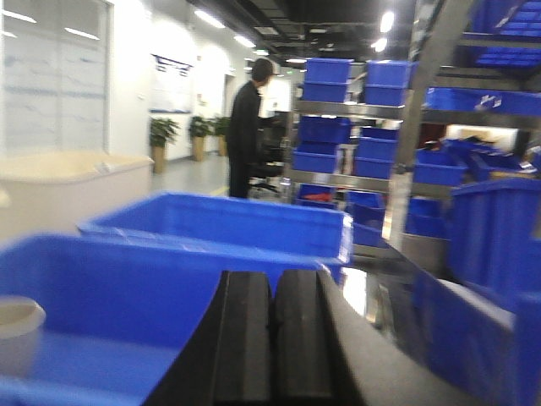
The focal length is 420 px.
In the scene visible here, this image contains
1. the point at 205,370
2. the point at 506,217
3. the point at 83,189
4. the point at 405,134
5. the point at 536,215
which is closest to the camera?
the point at 205,370

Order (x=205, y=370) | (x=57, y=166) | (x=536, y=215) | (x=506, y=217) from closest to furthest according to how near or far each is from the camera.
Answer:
1. (x=205, y=370)
2. (x=536, y=215)
3. (x=506, y=217)
4. (x=57, y=166)

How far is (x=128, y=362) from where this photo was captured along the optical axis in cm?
57.4

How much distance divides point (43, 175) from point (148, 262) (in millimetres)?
551

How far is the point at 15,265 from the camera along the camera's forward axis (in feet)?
1.820

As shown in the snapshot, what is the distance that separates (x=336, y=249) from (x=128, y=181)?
45.6 cm

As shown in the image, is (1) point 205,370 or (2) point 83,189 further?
(2) point 83,189

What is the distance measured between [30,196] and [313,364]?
2.283 ft

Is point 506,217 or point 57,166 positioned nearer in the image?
point 506,217

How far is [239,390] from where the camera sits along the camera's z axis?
75 millimetres

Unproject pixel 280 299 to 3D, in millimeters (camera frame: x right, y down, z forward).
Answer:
(3, 27, 103)

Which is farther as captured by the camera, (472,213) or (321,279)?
(472,213)

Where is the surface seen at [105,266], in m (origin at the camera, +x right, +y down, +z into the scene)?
(-0.229, 0.108, 0.592)

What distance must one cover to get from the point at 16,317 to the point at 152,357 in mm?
181

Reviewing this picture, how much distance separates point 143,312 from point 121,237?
11.9cm

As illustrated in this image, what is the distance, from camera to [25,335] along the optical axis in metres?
0.461

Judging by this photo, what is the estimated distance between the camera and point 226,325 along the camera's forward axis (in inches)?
3.59

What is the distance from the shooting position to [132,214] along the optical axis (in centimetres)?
80.6

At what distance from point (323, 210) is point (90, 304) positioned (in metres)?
0.484

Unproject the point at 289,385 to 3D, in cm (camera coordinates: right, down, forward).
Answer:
(0.4, 3.6, 7.8)

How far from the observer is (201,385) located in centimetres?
7.5

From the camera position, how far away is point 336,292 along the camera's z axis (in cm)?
10.6

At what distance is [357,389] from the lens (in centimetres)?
6.9
